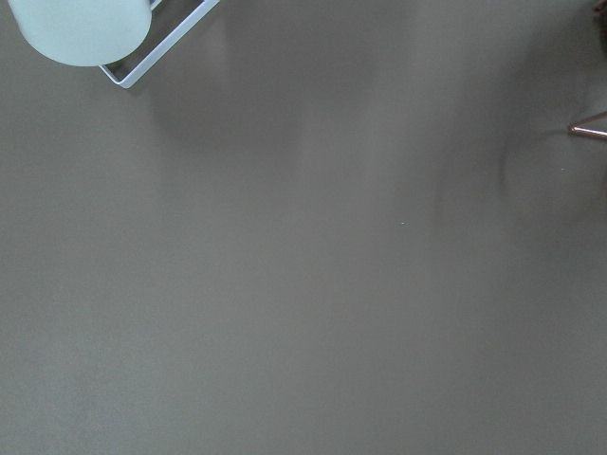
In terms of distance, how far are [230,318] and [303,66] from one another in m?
0.208

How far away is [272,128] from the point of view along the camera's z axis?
34.8 centimetres

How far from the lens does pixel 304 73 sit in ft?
1.129

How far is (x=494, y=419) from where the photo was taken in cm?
35.8

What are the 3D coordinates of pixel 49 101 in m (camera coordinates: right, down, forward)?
(-0.203, -0.102, 0.351)

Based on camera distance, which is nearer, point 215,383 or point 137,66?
point 137,66

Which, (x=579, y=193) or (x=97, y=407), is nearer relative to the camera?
(x=579, y=193)

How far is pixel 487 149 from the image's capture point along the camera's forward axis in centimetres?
34.4

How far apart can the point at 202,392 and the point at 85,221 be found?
170 millimetres

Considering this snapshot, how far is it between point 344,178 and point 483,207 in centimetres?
11.1

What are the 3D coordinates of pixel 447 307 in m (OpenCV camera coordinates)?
(0.115, 0.062, 0.354)

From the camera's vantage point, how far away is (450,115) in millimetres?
343

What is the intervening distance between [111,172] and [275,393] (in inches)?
8.80

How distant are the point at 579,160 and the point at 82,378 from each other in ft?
1.433

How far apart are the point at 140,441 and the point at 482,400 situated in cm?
28.4

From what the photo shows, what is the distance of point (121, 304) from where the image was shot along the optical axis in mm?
362

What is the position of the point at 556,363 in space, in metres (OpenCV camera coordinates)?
(0.203, 0.107, 0.354)

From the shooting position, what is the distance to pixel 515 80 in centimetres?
33.9

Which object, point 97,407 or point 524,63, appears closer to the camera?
point 524,63

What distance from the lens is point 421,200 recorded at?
13.70 inches

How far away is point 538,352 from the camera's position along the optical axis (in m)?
0.354
